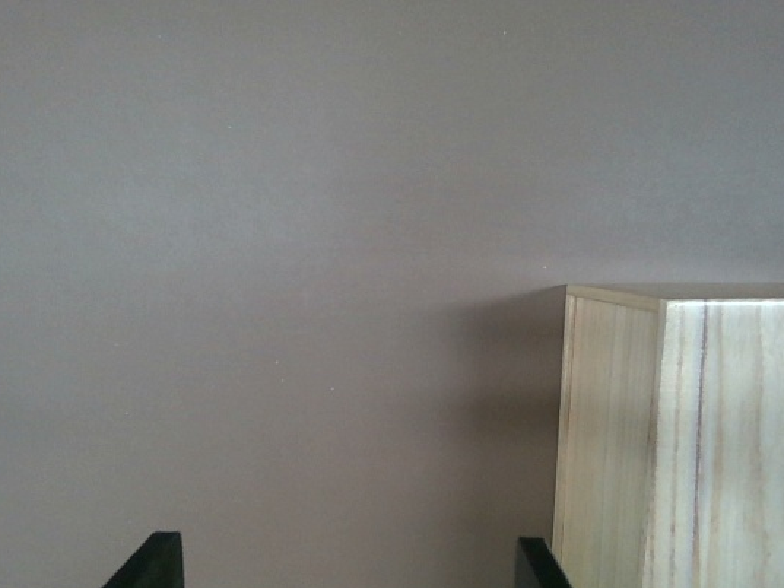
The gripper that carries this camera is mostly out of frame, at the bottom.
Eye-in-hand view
Prompt: Exercise: find the lateral displacement from the fingertips to the box at (702, 467).
Options: left 24.3 cm | right 24.3 cm
Response: right 24.3 cm

Prompt: How far forward, along the gripper's axis, is the box at (702, 467) from the tips of the jaws?
Options: 11.7 cm | 24.6 cm
Response: 24.6 cm

